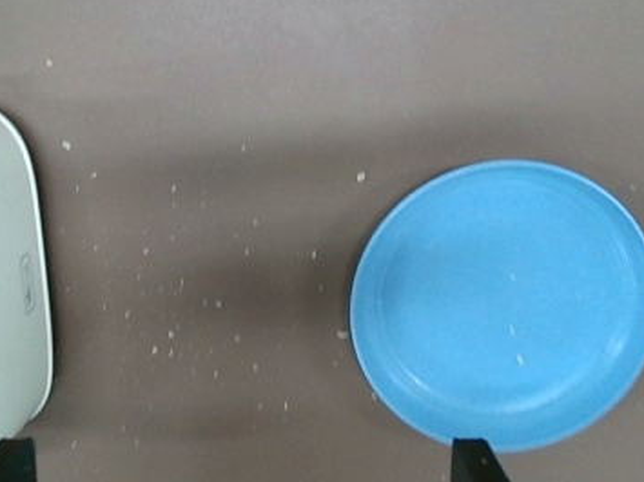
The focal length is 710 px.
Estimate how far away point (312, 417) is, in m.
0.499
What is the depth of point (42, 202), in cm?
47.4
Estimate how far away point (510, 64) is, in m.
0.446
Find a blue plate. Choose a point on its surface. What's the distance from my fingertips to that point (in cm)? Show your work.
Where the fingertips would meet: pixel (247, 452), depth ≈ 16.4 cm
Blue plate: pixel (505, 305), depth ≈ 47.1 cm
Forward = object depth - fingertip depth = 47.1 - 16.4 = 30.7 cm
Right of the fingertips ≈ 15.4 cm
Down from the fingertips ≈ 1.7 cm
Total distance = √(forward² + right² + down²) = √(30.7² + 15.4² + 1.7²) = 34.4 cm
